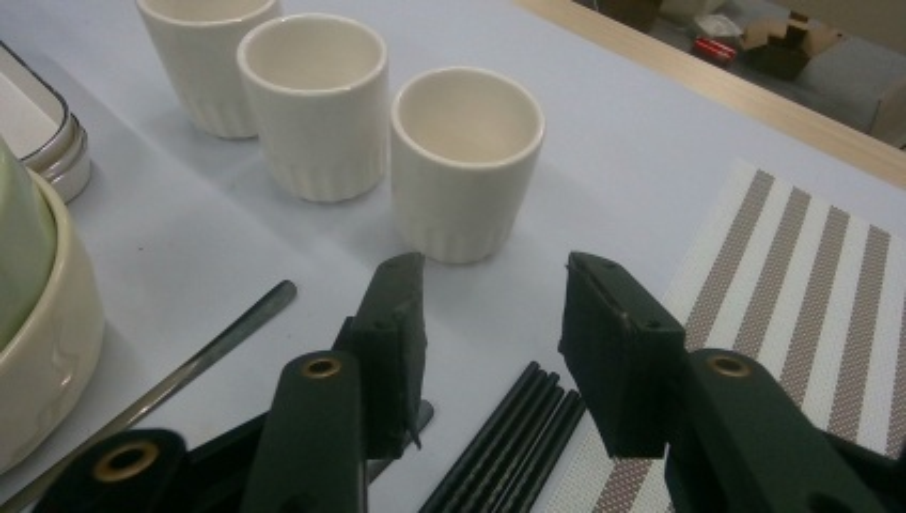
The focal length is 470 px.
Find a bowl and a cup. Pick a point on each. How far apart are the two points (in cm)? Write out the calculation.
Bowl: at (48, 358), depth ~ 13.2 cm
Cup: at (466, 118), depth ~ 21.5 cm
Offset across the image ~ 15.4 cm
Depth offset = 21.5 - 13.2 = 8.3 cm
Total distance = sqrt(offset across the image**2 + depth offset**2) = sqrt(15.4**2 + 8.3**2) = 17.5 cm
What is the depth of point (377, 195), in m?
0.244
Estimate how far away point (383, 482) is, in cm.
16.6
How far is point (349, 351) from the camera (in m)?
0.072
